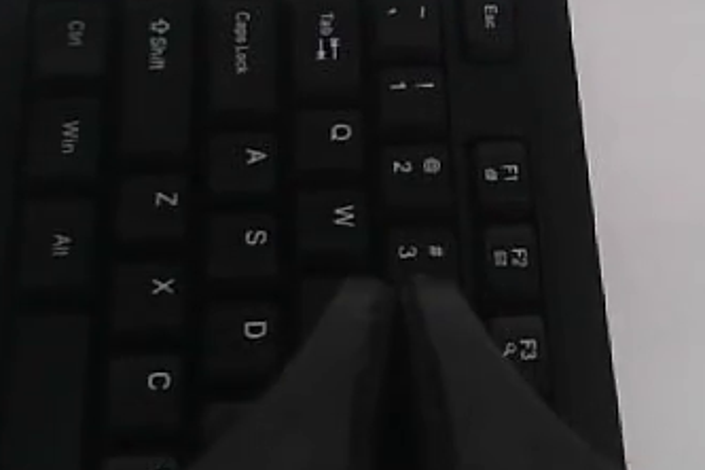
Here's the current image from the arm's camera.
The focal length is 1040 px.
Q1. Tell me the sideways distance I'd have to cover to line up with the keyboard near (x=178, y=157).
A1. 4 centimeters to the left

Q2. Can you tell how far the keyboard is from the camera?
A2. 22 centimeters

